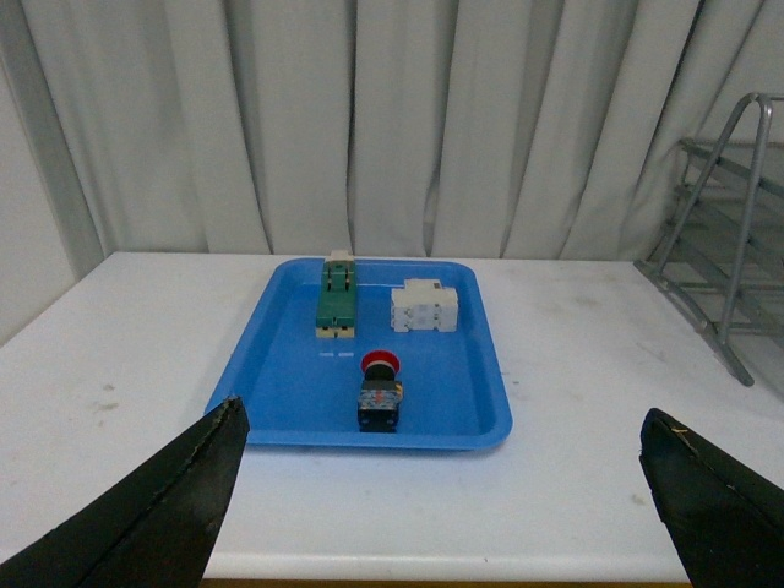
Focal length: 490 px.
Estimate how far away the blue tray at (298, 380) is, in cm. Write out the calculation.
Actual span ≈ 26.3 cm
Edges: (234, 350), (495, 356)
Span in the image = √((495 - 234)² + (356 - 350)²) = 261 px
Depth = focal length × actual span / span in the image = 490 × 26.3 / 261 = 49.4 cm
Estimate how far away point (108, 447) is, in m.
0.422
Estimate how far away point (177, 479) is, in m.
0.074
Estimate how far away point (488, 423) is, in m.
0.432
